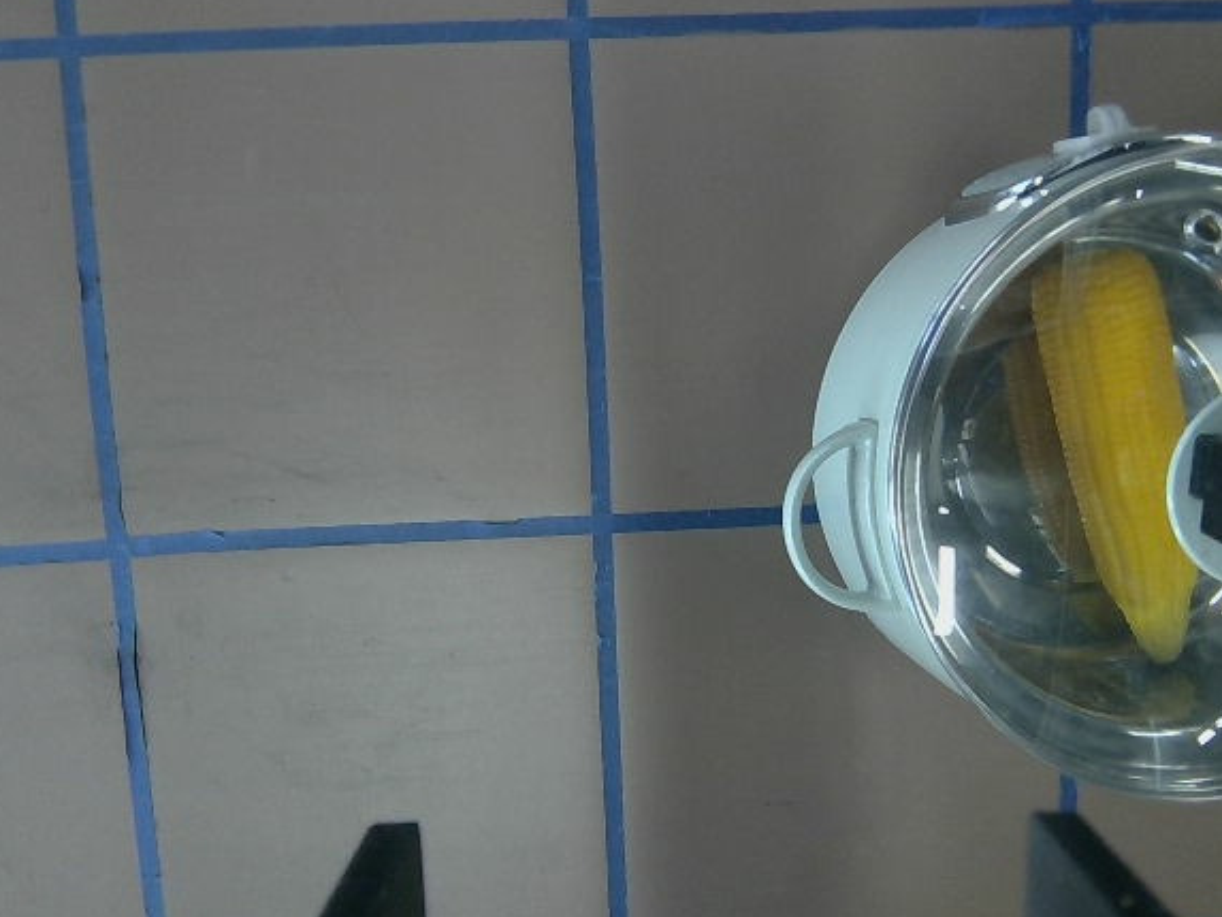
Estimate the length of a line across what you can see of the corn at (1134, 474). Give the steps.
Actual size: about 18.1 cm
Edges: (1085, 252), (1175, 658)
Apparent size = sqrt((1175 - 1085)^2 + (658 - 252)^2) = 416 px
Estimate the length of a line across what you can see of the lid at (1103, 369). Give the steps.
Actual size: about 24.4 cm
Edges: (1103, 146), (1103, 781)
Apparent size = 781 - 146 = 635 px
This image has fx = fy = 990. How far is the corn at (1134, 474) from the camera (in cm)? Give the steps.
Depth = focal length * actual size / apparent size = 990 * 18.1 / 416 = 43.1 cm
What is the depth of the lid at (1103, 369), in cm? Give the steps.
Depth = focal length * actual size / apparent size = 990 * 24.4 / 635 = 38.0 cm
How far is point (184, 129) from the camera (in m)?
0.47
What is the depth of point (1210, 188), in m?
0.36
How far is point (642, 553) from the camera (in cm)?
49.7
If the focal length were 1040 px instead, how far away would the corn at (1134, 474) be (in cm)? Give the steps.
Depth = focal length * actual size / apparent size = 1040 * 18.1 / 416 = 45.2 cm
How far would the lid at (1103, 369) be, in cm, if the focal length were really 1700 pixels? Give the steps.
Depth = focal length * actual size / apparent size = 1700 * 24.4 / 635 = 65.3 cm
